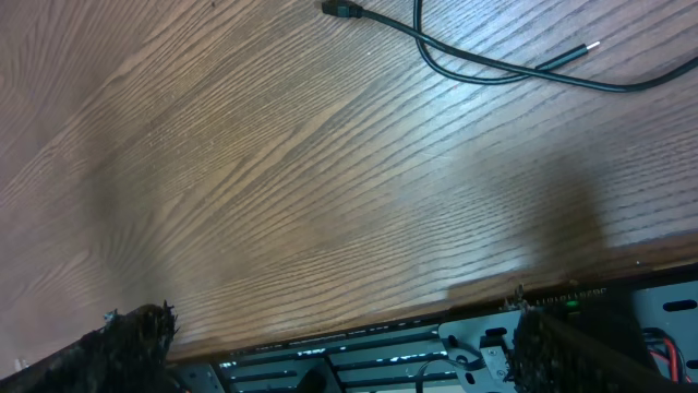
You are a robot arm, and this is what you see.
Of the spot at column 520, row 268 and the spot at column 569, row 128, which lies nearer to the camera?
the spot at column 569, row 128
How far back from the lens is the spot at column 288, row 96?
32.4 cm
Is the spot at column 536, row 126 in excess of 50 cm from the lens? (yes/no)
no
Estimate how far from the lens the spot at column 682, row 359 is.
23.1 cm
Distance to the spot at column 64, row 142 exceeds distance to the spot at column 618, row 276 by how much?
25.9 cm
